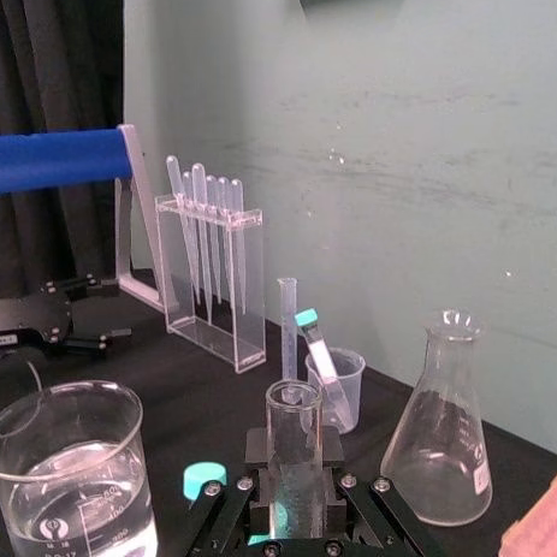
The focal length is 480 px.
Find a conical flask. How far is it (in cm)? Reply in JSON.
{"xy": [434, 460], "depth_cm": 34.2}
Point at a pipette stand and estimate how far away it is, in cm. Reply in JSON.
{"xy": [220, 337], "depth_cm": 62.6}
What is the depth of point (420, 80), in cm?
68.3
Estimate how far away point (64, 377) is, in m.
0.551
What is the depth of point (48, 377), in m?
0.552
